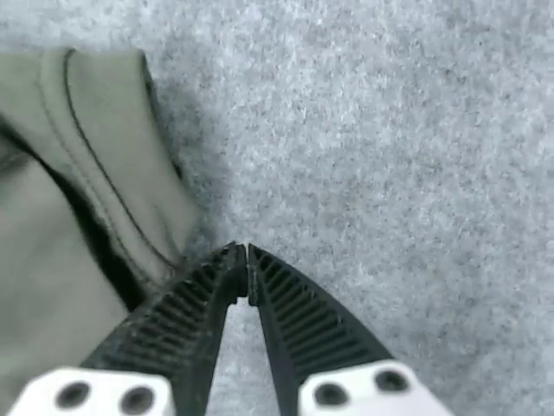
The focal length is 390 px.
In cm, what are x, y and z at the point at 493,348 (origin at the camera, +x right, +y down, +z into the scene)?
(8.7, 5.8, 15.5)

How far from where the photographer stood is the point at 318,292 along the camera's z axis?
10.8 centimetres

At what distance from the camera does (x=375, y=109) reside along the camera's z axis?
141 millimetres

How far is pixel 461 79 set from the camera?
0.144 meters

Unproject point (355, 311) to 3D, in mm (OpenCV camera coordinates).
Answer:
(31, 41, 147)

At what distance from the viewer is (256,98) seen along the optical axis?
5.33 inches

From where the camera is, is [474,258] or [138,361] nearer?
[138,361]

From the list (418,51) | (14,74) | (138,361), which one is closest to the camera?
(138,361)

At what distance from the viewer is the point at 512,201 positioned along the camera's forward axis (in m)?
0.153

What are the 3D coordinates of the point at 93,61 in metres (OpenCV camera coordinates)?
(-0.053, -0.041, 0.116)

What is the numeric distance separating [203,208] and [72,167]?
4.3cm

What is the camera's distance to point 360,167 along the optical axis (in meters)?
0.142

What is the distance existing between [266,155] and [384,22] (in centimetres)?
6.2

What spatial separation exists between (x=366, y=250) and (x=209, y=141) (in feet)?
0.227

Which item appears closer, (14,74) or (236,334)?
(14,74)

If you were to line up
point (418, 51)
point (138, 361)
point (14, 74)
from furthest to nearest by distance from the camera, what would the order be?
point (418, 51) > point (14, 74) > point (138, 361)

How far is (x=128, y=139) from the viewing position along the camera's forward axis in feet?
0.394

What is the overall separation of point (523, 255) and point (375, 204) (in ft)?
0.213

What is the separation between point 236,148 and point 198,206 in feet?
0.079

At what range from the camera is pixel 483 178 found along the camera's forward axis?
5.90 inches

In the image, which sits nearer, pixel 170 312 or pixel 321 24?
pixel 170 312

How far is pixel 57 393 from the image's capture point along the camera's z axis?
0.237ft

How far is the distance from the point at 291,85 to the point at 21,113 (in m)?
0.084
